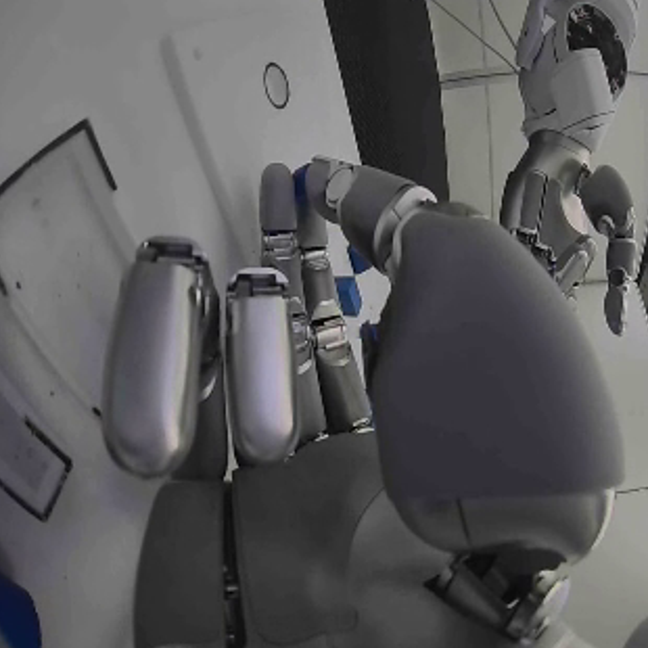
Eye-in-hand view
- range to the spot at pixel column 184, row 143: 3.9in
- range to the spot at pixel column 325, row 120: 7.3in
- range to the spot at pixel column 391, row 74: 13.4in
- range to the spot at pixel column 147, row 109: 3.3in
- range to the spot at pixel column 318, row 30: 6.6in
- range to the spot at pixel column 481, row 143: 38.4in
